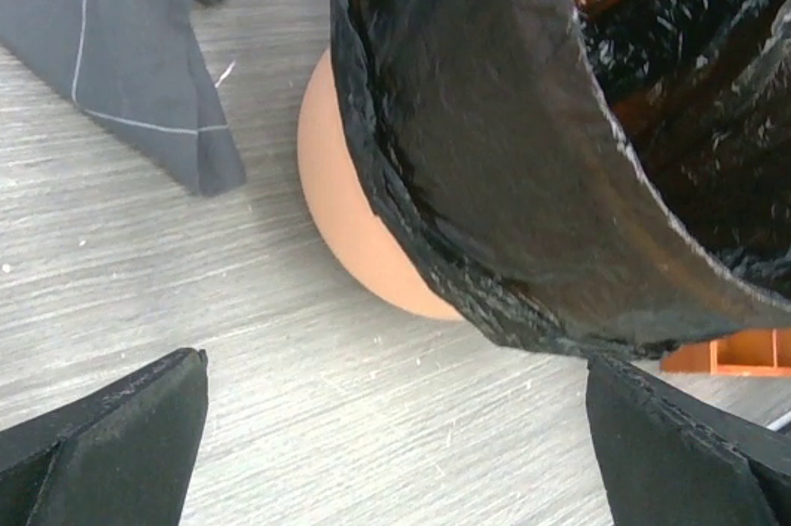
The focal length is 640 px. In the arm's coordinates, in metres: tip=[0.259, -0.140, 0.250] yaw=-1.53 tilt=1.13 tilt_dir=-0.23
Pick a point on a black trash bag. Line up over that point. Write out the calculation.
Black trash bag: at (635, 113)
Spot straight below the gripper: (186, 381)
Offset right in the image ≈ 0.217 m
Offset up in the image ≈ 0.154 m
Image right, in the arm's axes = (cos(yaw), sin(yaw)) = (cos(-1.53), sin(-1.53)) = (0.041, -0.999)
Image up, in the arm's axes = (-sin(yaw), cos(yaw)) = (0.999, 0.041)
Move = offset right * image right + offset up * image up = 0.217 * (0.041, -0.999) + 0.154 * (0.999, 0.041) = (0.163, -0.210) m
New position = tip + move = (0.259, -0.140) + (0.163, -0.210) = (0.422, -0.350) m
Distance to move = sqrt(0.163^2 + (-0.210)^2) = 0.266 m
Lined up to begin with (within 0.02 m)? 0.266 >= 0.02, so no
